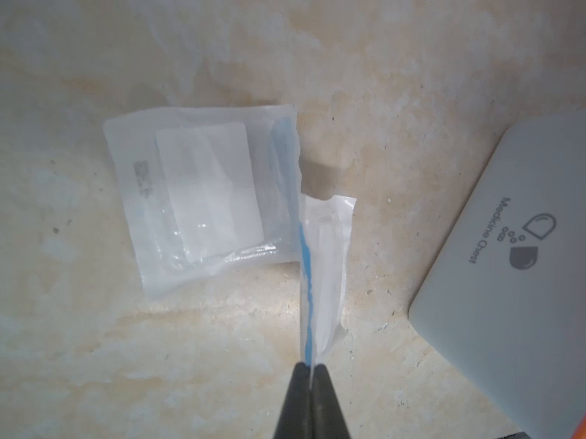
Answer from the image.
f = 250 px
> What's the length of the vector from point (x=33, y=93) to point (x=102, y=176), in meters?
Estimated: 0.043 meters.
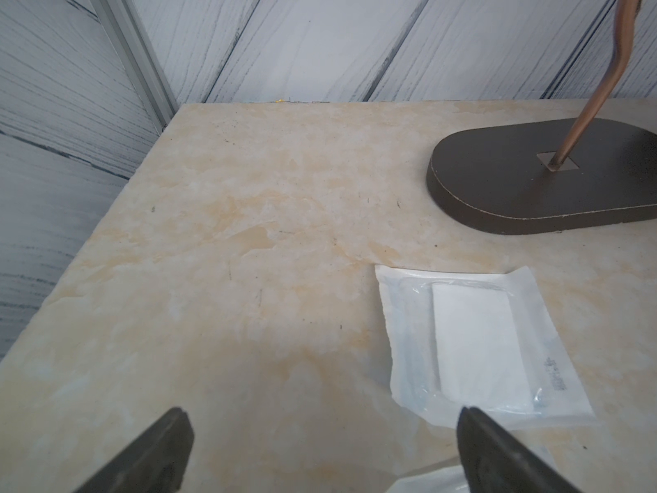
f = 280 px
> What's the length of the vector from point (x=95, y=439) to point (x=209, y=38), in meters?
Estimated: 0.378 meters.
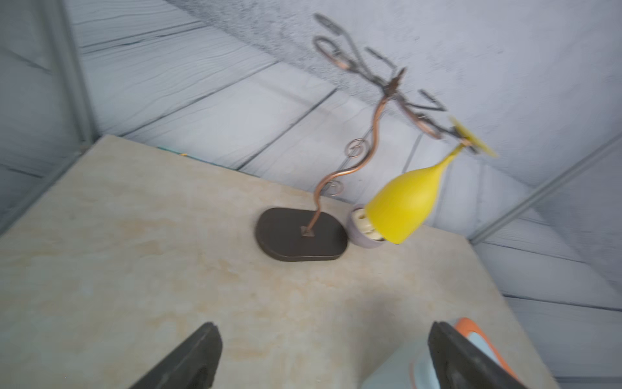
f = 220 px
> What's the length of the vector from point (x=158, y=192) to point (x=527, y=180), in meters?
Estimated: 1.007 meters.
